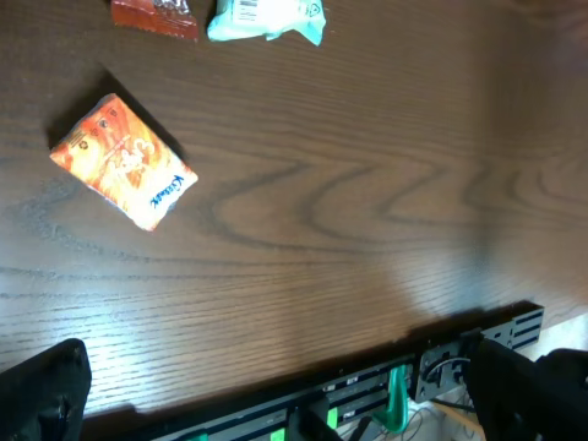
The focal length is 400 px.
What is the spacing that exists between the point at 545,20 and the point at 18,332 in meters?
0.665

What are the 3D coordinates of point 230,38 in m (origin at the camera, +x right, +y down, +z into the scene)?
(-0.047, -0.134, 0.291)

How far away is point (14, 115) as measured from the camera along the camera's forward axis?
0.736 feet

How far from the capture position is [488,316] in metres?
0.580

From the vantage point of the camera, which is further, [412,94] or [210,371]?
[412,94]

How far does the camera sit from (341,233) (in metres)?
0.388

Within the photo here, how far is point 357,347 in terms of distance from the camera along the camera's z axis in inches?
16.99

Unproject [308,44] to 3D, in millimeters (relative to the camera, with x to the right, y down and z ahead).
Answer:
(11, -146, 330)

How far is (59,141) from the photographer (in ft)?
0.786

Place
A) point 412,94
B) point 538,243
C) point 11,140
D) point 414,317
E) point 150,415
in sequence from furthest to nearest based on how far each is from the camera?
1. point 538,243
2. point 414,317
3. point 412,94
4. point 150,415
5. point 11,140

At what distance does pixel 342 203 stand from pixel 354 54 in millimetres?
136

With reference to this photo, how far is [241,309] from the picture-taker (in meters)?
0.339

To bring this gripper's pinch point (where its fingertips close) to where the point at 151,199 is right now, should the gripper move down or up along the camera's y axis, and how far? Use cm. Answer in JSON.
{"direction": "up", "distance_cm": 4.8}

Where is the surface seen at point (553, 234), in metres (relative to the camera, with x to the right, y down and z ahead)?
(0.414, 0.023, 0.650)

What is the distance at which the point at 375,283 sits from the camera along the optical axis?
1.409 feet

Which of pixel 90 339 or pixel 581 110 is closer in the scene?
pixel 90 339

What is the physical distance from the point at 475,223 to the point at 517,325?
0.631 ft

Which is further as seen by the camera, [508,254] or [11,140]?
[508,254]

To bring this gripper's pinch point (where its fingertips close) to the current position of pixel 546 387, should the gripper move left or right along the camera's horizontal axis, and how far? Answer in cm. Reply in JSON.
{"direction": "right", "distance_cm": 4.9}

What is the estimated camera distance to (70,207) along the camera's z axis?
250mm

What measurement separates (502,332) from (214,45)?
532 mm

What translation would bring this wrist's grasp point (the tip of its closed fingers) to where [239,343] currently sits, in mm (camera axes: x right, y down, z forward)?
(-43, 73, 248)

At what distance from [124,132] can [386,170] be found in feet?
0.861

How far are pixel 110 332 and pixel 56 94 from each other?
0.163 meters

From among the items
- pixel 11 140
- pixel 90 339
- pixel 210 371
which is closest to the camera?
pixel 11 140

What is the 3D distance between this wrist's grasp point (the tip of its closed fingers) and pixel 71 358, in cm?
4.6

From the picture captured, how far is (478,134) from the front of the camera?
0.486 meters
